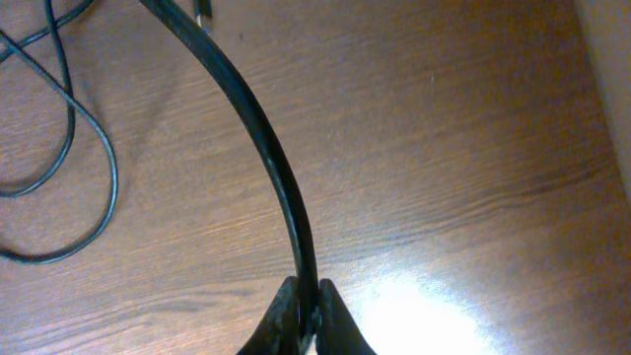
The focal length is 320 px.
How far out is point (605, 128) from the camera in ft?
1.016

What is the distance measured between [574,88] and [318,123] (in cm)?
25.1

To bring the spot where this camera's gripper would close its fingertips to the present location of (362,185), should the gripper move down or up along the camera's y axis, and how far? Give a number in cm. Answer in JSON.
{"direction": "up", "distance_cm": 2.6}

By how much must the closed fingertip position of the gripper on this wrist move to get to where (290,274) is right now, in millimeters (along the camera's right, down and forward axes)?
(-20, 56, 201)

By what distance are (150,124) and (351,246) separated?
0.215 meters

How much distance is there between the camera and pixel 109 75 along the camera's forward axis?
28.7 cm

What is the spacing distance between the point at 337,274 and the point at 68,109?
0.938 ft

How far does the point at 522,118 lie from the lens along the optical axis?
305mm

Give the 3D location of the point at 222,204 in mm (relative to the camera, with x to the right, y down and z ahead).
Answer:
(-83, 25, 293)

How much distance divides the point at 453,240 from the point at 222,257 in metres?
0.217

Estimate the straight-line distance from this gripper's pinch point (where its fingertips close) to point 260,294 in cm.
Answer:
21.9

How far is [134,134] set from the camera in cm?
28.8

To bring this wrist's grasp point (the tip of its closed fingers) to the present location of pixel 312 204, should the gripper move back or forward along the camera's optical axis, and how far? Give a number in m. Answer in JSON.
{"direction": "forward", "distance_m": 0.201}

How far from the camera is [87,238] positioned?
0.942 feet

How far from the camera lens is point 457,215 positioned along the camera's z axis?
303mm

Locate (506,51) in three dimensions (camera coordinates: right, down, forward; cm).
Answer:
(18.5, -12.0, 30.4)

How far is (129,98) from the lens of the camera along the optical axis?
0.288 metres

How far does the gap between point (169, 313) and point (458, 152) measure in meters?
0.308

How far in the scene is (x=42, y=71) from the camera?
0.283 metres

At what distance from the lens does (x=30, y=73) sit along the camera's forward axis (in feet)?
0.932

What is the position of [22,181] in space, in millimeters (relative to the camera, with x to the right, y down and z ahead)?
(-261, 5, 285)

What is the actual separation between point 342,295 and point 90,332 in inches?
9.18
